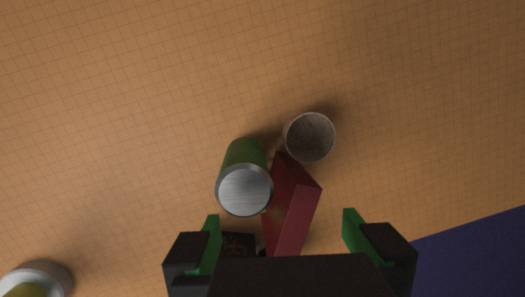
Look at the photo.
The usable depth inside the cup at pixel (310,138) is 52 mm.
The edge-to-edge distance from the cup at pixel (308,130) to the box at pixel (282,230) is 4 mm.
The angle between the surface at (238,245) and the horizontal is 90 deg.
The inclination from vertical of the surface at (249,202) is 90 deg.
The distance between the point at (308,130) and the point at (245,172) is 160 mm.
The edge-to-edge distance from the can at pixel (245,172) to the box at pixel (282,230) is 19 mm.
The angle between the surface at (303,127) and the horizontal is 0 deg.
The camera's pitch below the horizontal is 76 deg.
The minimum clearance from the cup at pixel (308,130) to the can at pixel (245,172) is 30 mm.
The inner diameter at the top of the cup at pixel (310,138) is 61 mm.
